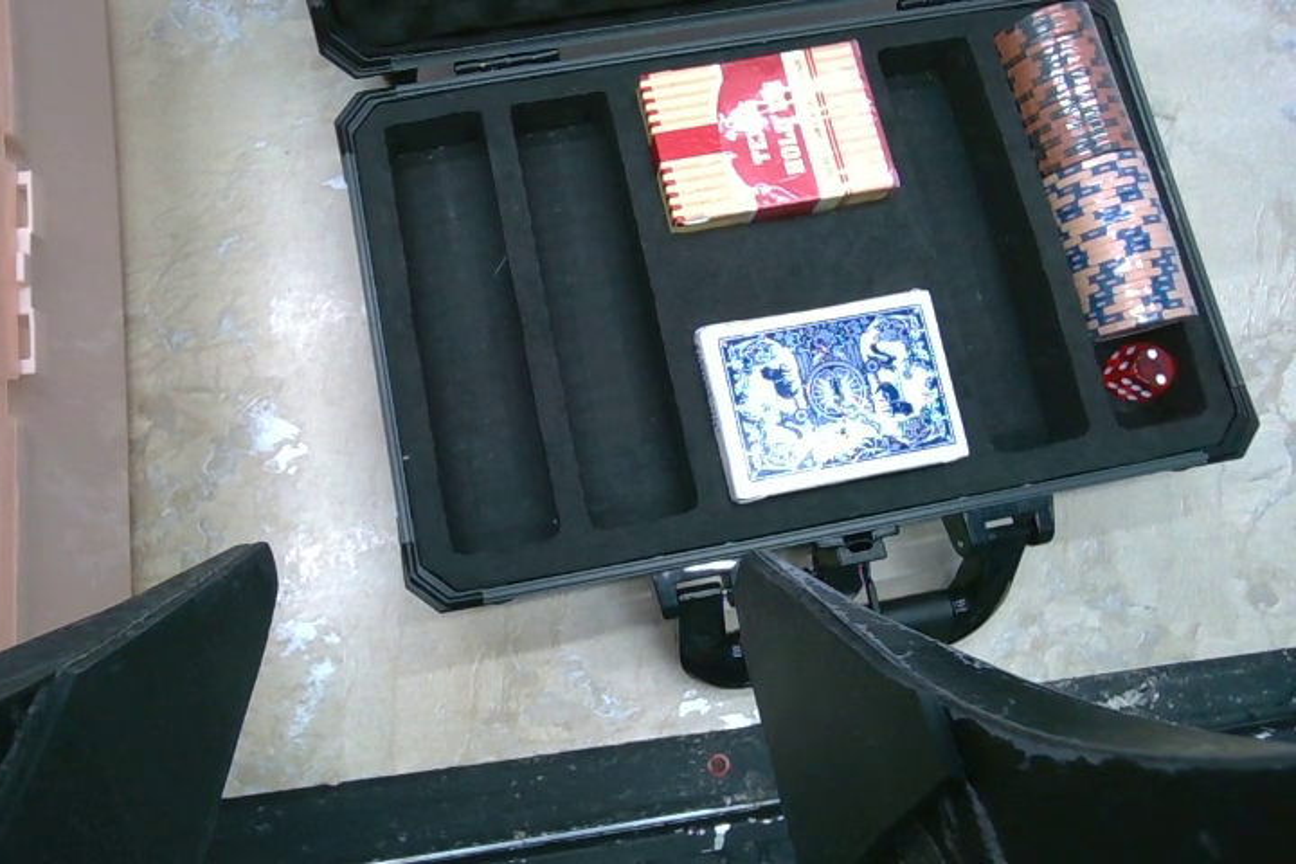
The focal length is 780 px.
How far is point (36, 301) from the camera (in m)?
0.25
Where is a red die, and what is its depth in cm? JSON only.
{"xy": [1140, 368], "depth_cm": 30.7}
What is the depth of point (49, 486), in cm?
25.2
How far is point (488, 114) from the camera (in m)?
0.31
